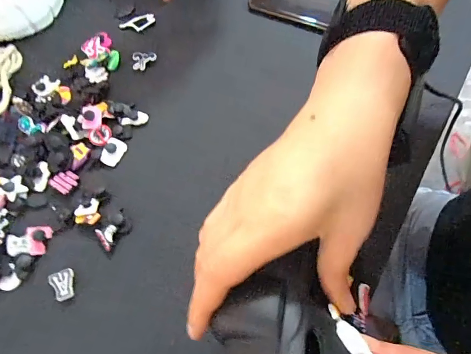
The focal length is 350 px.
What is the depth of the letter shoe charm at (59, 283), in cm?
31.5
